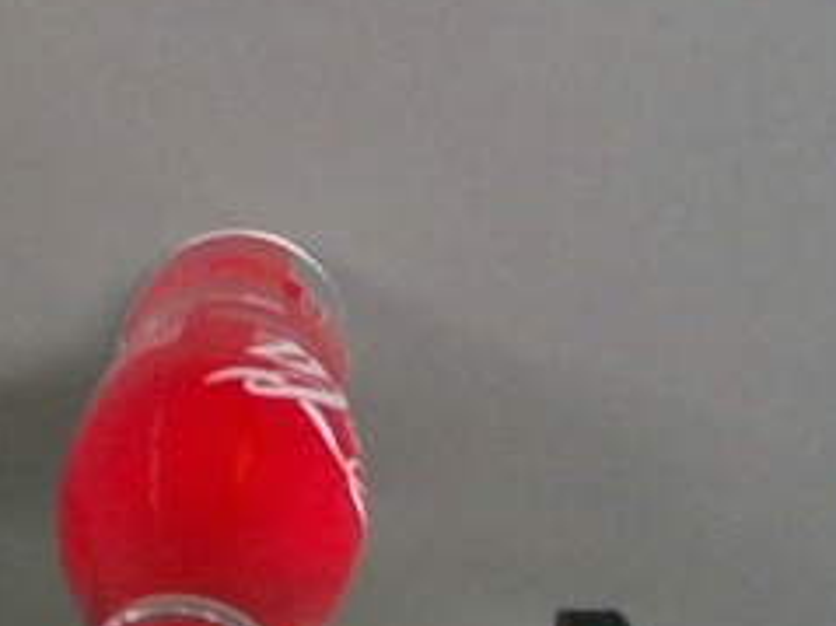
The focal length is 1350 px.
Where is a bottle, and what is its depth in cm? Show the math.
Pixel: (215, 480)
Opposite edges: (62, 559), (353, 566)
Size in the image = sqrt((353 - 62)**2 + (566 - 559)**2) = 291 px
Physical size ~ 4.3 cm
Depth = focal length * physical size / size in the image = 1350 * 4.3 / 291 = 19.9 cm
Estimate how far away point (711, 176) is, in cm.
32.5
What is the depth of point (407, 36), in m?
0.321
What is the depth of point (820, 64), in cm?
32.0
